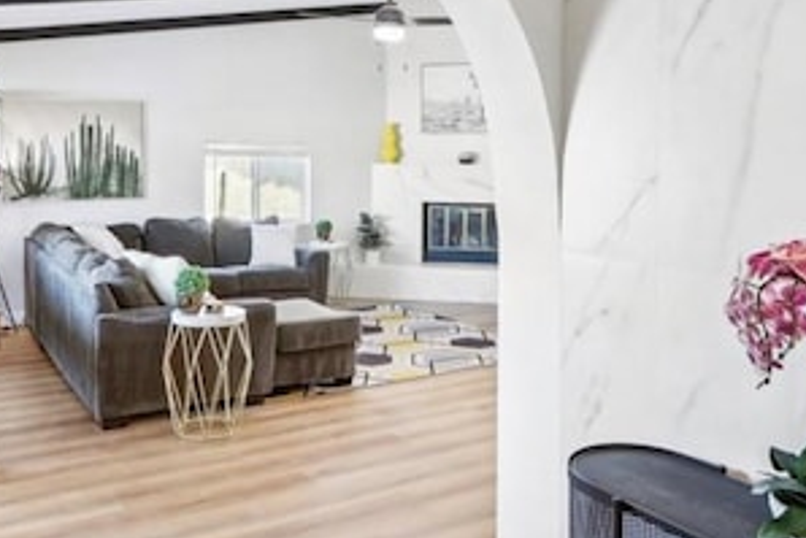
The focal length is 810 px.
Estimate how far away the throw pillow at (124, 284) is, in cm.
455.9
